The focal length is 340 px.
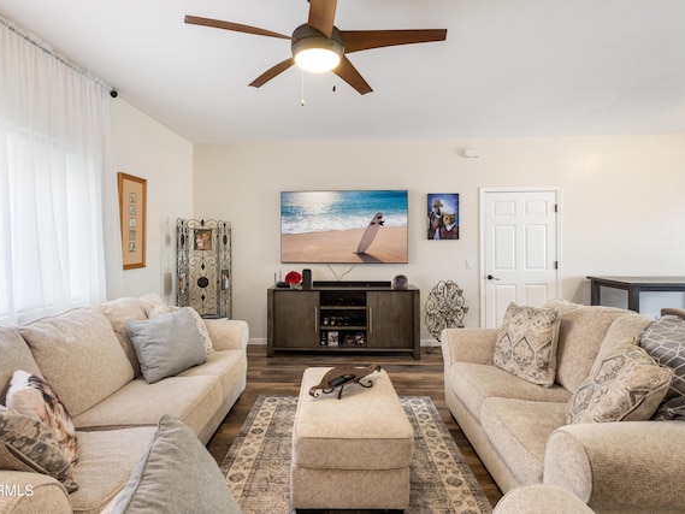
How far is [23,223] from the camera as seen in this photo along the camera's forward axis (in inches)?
80.4

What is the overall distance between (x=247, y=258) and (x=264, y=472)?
9.80 feet

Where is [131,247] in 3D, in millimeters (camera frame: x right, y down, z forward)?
(-2035, -93, 3223)

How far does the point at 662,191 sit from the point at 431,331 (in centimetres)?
339

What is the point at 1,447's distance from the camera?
3.18ft

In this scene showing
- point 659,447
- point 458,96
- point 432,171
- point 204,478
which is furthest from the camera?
point 432,171

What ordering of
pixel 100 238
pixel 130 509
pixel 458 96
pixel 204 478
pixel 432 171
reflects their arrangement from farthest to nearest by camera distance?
1. pixel 432 171
2. pixel 458 96
3. pixel 100 238
4. pixel 204 478
5. pixel 130 509

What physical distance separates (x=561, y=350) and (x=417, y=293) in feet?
6.18

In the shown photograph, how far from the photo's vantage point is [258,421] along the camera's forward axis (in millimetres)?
2468

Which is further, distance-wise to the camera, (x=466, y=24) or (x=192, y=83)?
(x=192, y=83)

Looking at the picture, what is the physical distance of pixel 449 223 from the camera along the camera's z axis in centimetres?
445

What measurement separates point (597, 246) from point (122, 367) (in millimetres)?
5247

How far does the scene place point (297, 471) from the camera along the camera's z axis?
1585mm

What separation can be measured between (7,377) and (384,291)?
3.26m

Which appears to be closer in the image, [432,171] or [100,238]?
[100,238]

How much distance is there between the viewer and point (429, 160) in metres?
4.47

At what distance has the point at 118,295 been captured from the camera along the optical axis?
9.41 feet

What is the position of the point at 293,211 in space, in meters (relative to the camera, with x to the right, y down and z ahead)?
(-0.65, -0.60, 4.43)

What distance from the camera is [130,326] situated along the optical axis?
2179 mm

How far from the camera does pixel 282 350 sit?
4147 mm

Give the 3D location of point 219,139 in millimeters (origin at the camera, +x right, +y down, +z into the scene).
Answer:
(-1589, -1523, 4347)

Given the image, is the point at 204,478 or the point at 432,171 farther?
the point at 432,171

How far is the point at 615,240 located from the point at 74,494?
220 inches
